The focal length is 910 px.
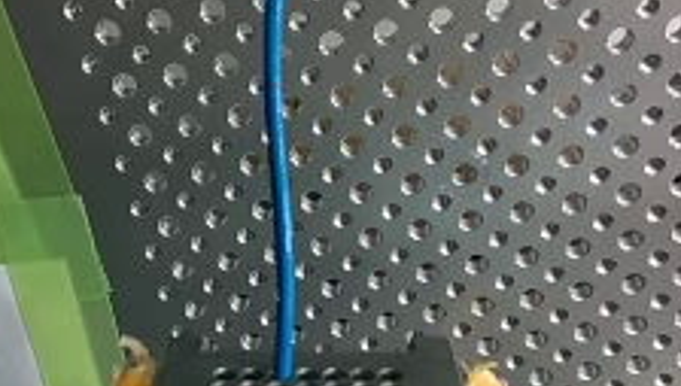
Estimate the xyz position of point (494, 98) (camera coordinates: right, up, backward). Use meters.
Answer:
(0.057, 0.035, -0.348)

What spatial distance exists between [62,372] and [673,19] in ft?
0.942

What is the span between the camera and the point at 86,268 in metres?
0.379

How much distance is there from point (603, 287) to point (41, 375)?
0.812ft

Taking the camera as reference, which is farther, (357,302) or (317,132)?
(357,302)

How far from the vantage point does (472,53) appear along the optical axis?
34.1 cm

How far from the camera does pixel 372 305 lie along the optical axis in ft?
1.259

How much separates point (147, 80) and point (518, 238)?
6.21 inches

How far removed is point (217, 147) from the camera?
0.360 m

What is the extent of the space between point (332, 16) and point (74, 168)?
4.65 inches

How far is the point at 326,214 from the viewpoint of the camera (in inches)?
14.46

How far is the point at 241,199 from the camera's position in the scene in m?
0.365

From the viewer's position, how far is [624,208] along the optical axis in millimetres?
364

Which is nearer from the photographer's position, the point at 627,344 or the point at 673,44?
the point at 673,44

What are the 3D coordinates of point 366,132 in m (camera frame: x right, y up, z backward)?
(0.010, 0.023, -0.353)

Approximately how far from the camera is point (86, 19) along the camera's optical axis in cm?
33.8

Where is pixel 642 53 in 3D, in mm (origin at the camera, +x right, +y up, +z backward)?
(108, 49, -340)

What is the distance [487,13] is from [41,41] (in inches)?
6.43

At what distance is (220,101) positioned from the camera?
0.349m

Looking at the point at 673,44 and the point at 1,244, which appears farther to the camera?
the point at 1,244

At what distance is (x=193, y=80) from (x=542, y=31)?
0.128 m
